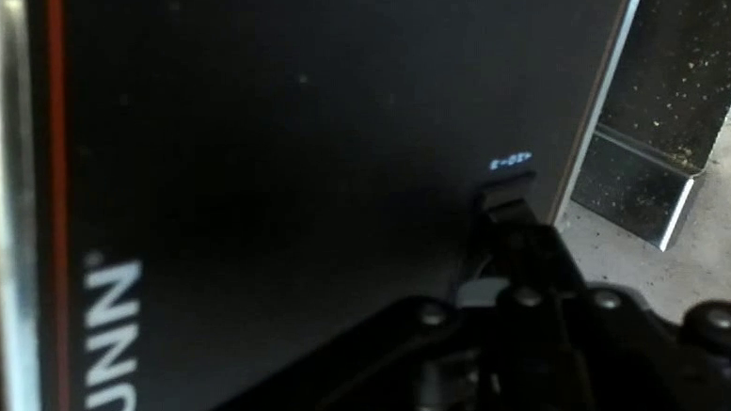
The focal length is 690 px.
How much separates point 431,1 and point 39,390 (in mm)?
91

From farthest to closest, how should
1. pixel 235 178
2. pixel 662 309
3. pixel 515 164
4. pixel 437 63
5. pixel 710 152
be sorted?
pixel 662 309 → pixel 710 152 → pixel 515 164 → pixel 437 63 → pixel 235 178

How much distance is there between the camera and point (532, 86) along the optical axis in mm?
161

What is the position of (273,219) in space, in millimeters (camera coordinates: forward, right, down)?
(124, -16, 2)

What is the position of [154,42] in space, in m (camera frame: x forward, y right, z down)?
(0.094, -0.028, -0.022)

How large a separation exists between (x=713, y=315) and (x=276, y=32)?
0.290ft

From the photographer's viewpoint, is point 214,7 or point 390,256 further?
point 390,256

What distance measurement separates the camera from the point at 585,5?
161 millimetres

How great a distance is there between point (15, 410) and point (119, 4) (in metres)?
0.064

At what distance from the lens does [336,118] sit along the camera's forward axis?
0.402 feet

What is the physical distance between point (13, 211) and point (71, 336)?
0.079 feet

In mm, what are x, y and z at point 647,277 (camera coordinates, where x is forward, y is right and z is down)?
(317, 133, 34)

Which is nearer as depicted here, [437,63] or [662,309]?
[437,63]

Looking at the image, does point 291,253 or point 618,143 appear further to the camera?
point 618,143

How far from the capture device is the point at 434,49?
13.1cm

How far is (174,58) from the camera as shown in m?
0.097

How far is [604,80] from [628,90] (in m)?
0.131

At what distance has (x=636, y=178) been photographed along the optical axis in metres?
0.298

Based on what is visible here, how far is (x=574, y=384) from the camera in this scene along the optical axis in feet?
0.308

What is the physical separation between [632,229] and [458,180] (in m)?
0.177

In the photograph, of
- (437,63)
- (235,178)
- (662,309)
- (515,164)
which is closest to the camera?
(235,178)

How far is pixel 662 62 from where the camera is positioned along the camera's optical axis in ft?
0.949

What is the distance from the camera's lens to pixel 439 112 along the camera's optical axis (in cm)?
14.2
